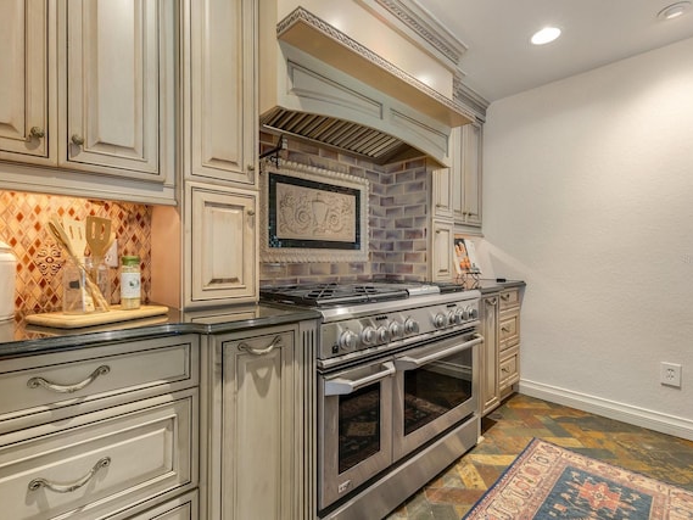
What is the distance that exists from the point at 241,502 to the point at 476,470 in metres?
1.43

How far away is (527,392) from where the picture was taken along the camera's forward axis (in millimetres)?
3115

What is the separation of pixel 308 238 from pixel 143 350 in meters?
1.22

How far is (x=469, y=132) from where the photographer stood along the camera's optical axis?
10.3 ft

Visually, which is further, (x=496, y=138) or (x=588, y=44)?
(x=496, y=138)

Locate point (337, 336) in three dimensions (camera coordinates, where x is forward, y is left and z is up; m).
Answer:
(1.42, 0.04, -0.31)

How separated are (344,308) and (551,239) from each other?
2348mm

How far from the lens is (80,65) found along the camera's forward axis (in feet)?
3.62

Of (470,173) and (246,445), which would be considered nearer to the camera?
(246,445)

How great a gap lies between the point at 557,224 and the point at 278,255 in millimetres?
2381

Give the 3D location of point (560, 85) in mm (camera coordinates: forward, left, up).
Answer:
(2934, -1774, 1445)

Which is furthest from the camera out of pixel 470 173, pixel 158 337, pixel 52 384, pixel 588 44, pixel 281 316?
pixel 470 173

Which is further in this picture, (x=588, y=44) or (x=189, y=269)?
(x=588, y=44)

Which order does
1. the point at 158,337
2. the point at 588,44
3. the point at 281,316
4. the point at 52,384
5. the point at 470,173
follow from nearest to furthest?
the point at 52,384 → the point at 158,337 → the point at 281,316 → the point at 588,44 → the point at 470,173

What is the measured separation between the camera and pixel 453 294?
2076mm

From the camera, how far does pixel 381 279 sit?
266 centimetres

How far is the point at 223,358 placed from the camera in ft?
3.73

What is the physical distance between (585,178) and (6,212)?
3.52m

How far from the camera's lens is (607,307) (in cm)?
273

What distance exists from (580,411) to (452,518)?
5.93 feet

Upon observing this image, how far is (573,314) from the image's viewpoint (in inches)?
114

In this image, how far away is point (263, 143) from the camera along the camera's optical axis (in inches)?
74.9

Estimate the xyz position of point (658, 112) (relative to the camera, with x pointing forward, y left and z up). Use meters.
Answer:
(2.50, -2.18, 1.03)
